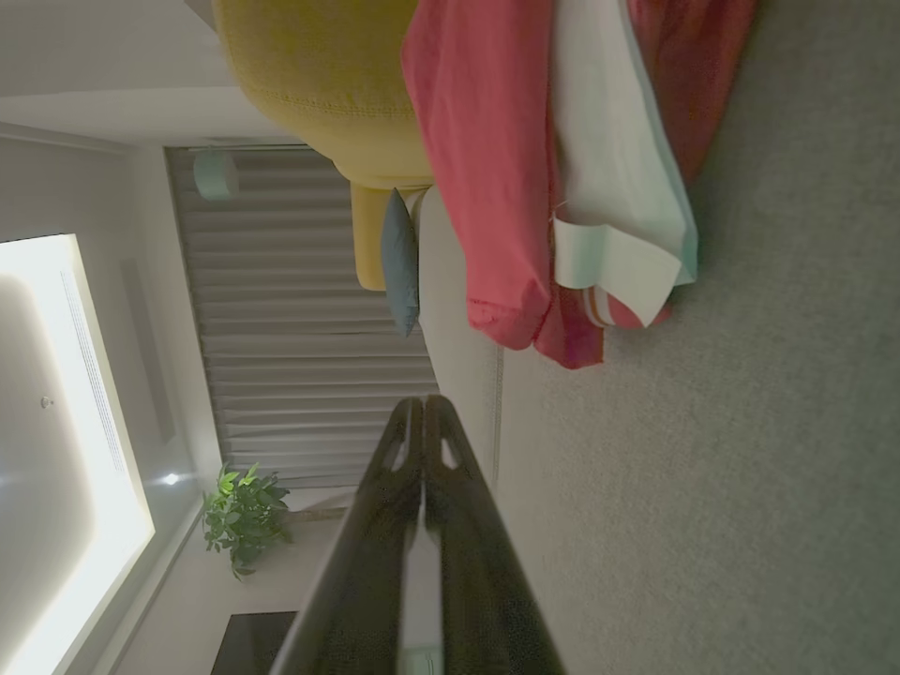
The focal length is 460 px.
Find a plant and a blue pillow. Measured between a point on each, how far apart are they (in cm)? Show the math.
Plant: pixel (246, 507), depth ≈ 362.0 cm
Blue pillow: pixel (400, 245), depth ≈ 177.4 cm
Gap in the image plane ≈ 201.2 cm
Depth gap = 362.0 − 177.4 = 184.6 cm
Total distance = √(gap in the image plane² + depth gap²) = √(201.2² + 184.6²) = 273.1 cm
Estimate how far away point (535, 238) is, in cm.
18.4
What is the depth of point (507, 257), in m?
0.206
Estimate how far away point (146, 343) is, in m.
3.622
